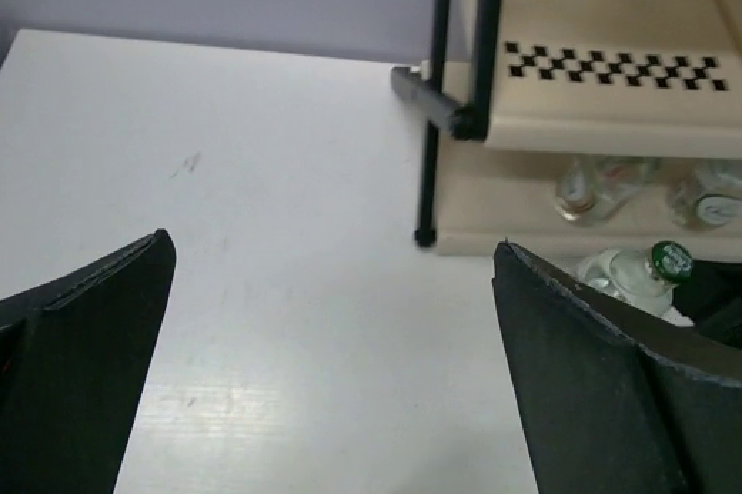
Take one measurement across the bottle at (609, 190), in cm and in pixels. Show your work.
Physical span ~ 8.1 cm
Edges: (557, 189), (638, 191)
Span in pixels = sqrt((638 - 557)**2 + (191 - 189)**2) = 81 px
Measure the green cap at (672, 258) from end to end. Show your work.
Physical span ~ 2.6 cm
Edges: (672, 242), (672, 281)
Span in pixels = 281 - 242 = 39 px
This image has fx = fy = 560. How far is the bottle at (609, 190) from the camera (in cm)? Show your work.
Distance from the camera = focal length * physical span / span in pixels = 560 * 8.1 / 81 = 56.0 cm
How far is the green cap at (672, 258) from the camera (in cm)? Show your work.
Distance from the camera = focal length * physical span / span in pixels = 560 * 2.6 / 39 = 37.3 cm
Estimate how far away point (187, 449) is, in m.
0.49
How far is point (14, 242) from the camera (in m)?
0.56
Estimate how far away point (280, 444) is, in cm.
49.5
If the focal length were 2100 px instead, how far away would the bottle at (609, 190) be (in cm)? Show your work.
Distance from the camera = focal length * physical span / span in pixels = 2100 * 8.1 / 81 = 210.0 cm
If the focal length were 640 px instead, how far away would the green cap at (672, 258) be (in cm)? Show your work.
Distance from the camera = focal length * physical span / span in pixels = 640 * 2.6 / 39 = 42.7 cm
